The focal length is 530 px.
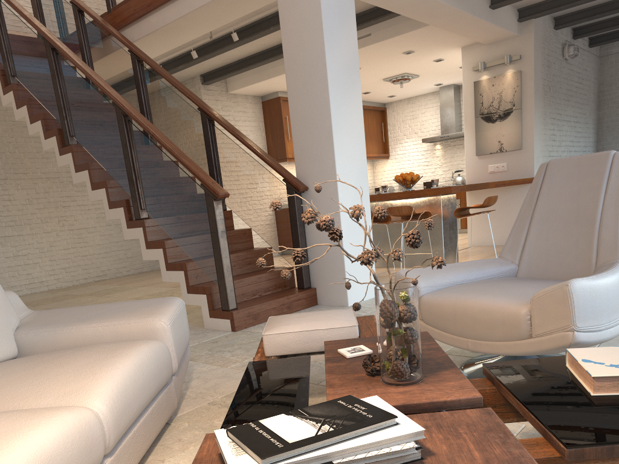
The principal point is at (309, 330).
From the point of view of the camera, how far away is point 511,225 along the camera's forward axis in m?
7.62

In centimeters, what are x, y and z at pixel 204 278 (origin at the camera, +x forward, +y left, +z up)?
(443, 89, 44)

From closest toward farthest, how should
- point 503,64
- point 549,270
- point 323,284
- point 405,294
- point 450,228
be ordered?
1. point 405,294
2. point 549,270
3. point 323,284
4. point 450,228
5. point 503,64

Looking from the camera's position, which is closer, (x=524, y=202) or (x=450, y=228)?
(x=524, y=202)

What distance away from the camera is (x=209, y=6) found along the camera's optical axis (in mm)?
5134

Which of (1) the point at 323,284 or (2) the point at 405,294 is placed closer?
(2) the point at 405,294

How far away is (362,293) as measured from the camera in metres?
4.72

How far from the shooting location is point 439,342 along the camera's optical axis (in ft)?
10.6

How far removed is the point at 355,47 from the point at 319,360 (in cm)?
285

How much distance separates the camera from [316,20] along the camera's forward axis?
13.4 ft

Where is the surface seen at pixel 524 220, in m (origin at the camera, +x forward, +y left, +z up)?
(2.81, -1.15, 0.58)

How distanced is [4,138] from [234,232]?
500cm

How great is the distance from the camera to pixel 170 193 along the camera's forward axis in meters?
4.27

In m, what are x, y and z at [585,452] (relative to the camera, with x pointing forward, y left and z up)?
(1.14, -0.60, -0.27)

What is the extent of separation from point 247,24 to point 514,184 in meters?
3.83

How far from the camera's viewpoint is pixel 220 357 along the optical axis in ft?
11.2

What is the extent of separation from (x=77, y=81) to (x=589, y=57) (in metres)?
8.17

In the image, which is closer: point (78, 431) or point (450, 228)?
point (78, 431)

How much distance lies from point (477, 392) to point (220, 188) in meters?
3.00

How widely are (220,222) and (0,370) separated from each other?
2252mm

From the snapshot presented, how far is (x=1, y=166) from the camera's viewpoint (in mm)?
7694

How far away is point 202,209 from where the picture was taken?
406 centimetres

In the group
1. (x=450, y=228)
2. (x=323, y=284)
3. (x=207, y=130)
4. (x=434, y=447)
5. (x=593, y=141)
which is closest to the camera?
(x=434, y=447)
